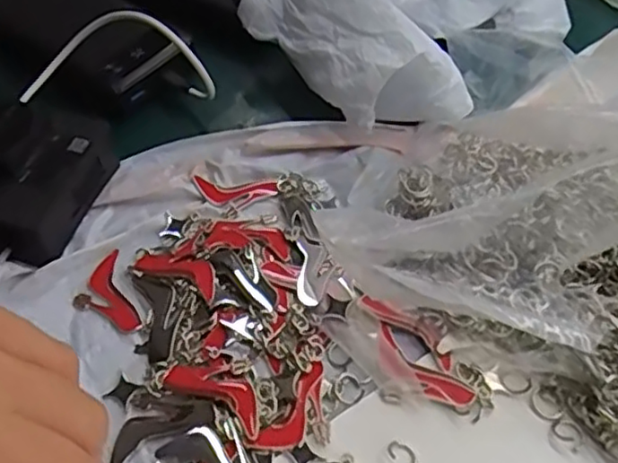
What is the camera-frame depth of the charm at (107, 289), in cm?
31.4
